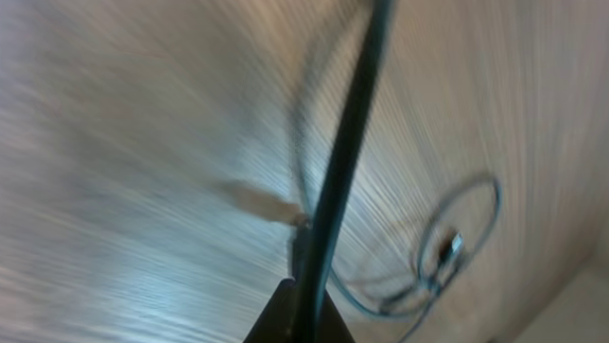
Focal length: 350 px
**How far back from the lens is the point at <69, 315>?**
About 146 millimeters

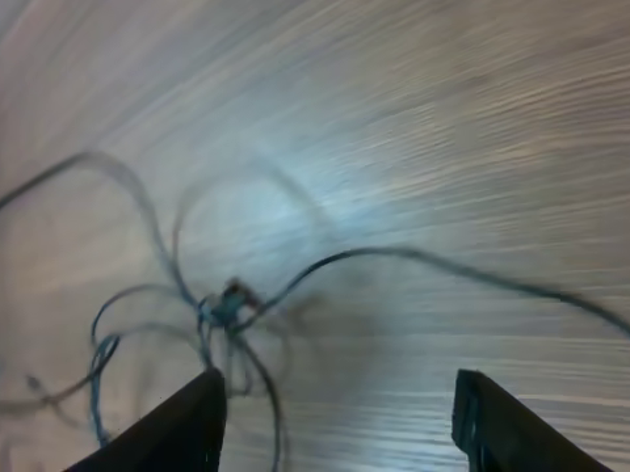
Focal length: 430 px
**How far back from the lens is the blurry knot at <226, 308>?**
About 358 millimeters

